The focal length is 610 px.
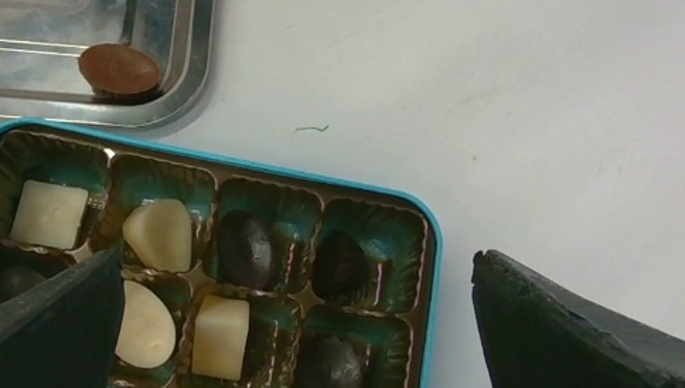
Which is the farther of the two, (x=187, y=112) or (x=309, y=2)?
(x=309, y=2)

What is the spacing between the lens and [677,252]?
325mm

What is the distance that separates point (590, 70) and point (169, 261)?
0.821 ft

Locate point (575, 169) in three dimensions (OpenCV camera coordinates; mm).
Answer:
(121, -13, 329)

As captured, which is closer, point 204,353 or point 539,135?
point 204,353

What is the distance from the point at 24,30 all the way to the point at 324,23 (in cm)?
15.2

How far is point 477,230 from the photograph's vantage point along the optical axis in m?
0.309

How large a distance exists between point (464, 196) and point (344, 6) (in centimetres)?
12.0

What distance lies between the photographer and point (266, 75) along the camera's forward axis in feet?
1.021

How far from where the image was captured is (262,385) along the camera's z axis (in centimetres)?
24.7

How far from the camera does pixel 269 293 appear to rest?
244 mm

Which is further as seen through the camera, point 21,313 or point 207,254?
point 207,254

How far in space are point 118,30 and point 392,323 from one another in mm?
198

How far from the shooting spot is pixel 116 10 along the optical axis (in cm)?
30.5

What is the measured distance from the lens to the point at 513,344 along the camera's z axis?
0.123 m

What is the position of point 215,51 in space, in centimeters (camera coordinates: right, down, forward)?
(-6.5, -7.3, 31.0)

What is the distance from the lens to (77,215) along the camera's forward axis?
251mm

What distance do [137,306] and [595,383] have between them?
197 millimetres

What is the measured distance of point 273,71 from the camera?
313mm

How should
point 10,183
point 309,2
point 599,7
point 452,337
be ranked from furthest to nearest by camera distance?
point 599,7
point 309,2
point 452,337
point 10,183

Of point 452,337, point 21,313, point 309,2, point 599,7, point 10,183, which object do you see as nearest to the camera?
point 21,313

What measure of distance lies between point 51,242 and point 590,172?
0.266 meters

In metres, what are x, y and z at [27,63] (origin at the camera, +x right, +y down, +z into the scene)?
(-0.155, -0.064, 0.289)
